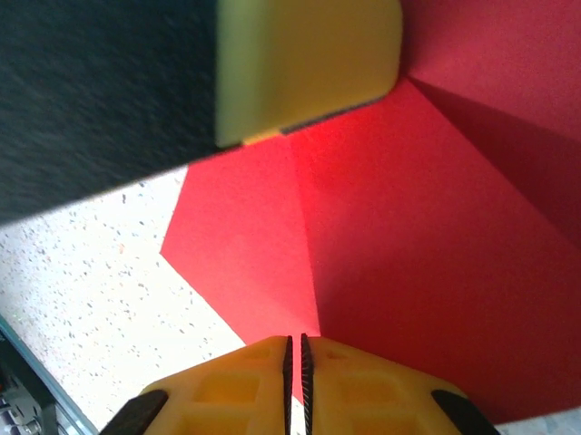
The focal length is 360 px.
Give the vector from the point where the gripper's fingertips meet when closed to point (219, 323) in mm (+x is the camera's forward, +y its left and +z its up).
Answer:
(34, 27, -2)

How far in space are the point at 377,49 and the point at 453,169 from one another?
0.094 ft

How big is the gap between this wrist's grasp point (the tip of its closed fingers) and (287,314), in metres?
0.01

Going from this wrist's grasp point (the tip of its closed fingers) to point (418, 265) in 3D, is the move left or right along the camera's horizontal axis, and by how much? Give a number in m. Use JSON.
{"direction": "right", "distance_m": 0.026}

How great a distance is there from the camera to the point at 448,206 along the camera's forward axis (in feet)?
0.23

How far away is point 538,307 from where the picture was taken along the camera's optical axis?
0.07 m

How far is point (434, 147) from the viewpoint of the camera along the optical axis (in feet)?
0.23

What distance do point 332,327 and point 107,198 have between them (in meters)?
0.11

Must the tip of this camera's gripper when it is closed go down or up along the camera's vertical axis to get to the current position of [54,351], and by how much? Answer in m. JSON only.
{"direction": "down", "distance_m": 0.056}

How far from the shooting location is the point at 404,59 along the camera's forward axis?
0.07m

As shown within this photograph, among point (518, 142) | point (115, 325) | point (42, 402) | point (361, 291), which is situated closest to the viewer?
point (518, 142)

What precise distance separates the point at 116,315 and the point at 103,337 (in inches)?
1.09

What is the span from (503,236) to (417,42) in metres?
0.04

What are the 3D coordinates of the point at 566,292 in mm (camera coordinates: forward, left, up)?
(63, -49, -13)

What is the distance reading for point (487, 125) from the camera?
64 millimetres

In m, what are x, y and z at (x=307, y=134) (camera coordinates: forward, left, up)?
(0.085, -0.004, 0.021)

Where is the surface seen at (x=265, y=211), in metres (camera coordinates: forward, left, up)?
(0.098, 0.007, 0.003)

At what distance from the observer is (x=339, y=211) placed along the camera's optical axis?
8.5 centimetres

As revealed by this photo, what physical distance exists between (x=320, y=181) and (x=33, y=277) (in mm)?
227

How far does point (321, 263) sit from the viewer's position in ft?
0.30

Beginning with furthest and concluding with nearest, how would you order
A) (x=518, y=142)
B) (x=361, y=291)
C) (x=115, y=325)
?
(x=115, y=325)
(x=361, y=291)
(x=518, y=142)

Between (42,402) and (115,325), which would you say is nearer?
(115,325)

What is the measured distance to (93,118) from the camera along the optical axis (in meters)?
0.04

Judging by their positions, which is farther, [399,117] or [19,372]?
[19,372]

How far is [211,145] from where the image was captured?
0.124ft

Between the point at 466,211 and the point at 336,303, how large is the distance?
39mm
